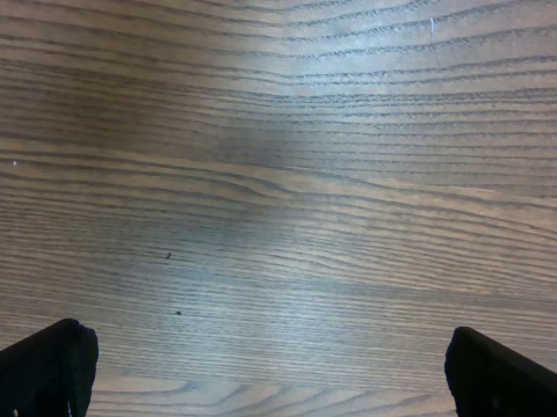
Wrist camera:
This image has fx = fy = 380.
What's the camera depth reading for point (x=200, y=131), in mm?
207
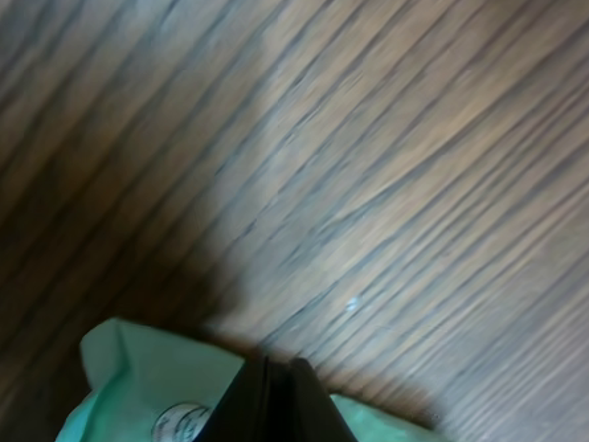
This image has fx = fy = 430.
What's the camera depth reading for point (x=237, y=355), in mm?
114
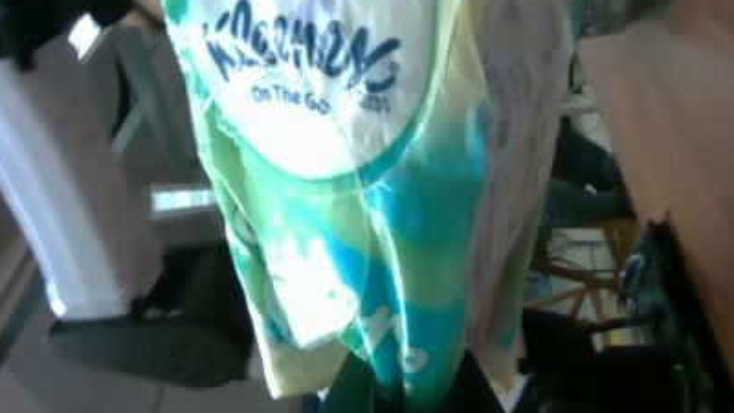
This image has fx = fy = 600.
What's the camera depth reading for point (x=145, y=272), in mm?
425
